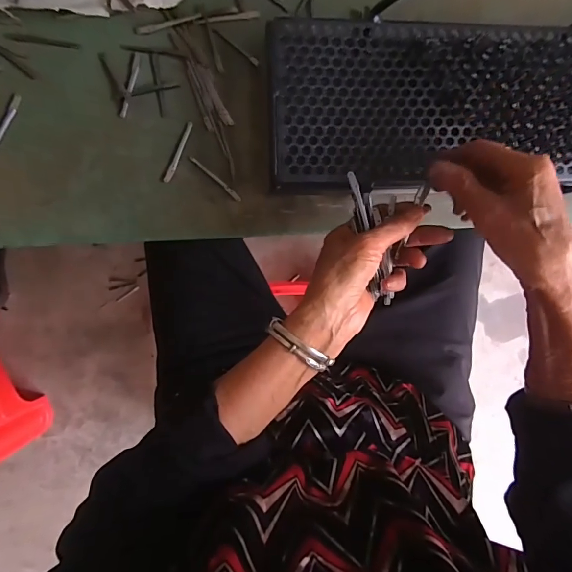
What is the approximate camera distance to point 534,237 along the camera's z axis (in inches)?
10.62

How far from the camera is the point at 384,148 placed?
1.203ft

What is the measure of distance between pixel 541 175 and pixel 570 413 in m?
0.204

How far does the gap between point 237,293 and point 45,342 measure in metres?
0.708

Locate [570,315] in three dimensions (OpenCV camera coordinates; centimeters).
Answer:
(20.6, 2.2, 27.9)

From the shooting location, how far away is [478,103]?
35.7cm

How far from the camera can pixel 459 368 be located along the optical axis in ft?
1.587

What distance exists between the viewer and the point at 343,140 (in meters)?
0.362

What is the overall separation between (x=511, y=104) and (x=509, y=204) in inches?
5.56

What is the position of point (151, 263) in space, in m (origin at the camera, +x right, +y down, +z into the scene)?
(-0.178, -0.029, 0.522)

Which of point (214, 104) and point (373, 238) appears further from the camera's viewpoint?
point (214, 104)

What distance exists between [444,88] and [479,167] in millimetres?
113

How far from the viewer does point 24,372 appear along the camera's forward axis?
1.007 meters

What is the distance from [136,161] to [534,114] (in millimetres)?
391

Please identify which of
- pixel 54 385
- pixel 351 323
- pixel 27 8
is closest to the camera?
pixel 351 323

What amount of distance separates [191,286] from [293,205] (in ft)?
0.642

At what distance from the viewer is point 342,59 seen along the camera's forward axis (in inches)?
14.21

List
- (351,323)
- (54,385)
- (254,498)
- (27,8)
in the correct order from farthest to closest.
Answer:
(54,385) > (27,8) > (351,323) > (254,498)

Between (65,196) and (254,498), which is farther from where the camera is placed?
(65,196)

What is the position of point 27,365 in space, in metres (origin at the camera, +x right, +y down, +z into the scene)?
(-0.658, 0.203, 0.999)

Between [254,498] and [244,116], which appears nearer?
[254,498]

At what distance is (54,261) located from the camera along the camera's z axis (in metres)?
0.957

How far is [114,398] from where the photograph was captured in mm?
1039
